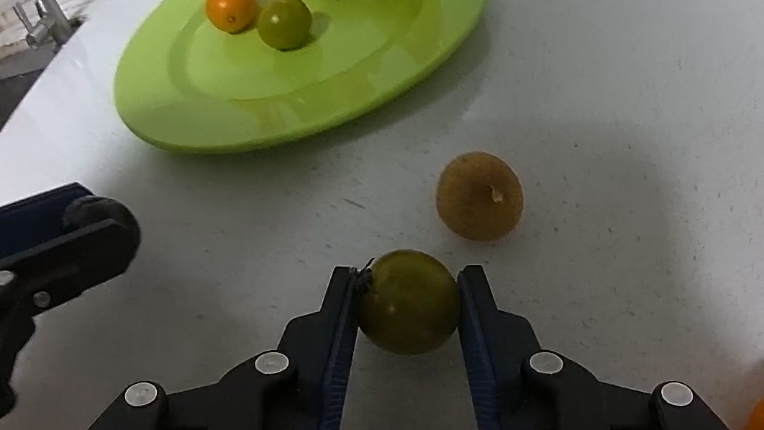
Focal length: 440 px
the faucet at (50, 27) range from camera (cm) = 32
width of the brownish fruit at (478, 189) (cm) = 3
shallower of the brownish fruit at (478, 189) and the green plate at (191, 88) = brownish fruit
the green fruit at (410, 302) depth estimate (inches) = 4
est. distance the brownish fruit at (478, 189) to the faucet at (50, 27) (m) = 0.44
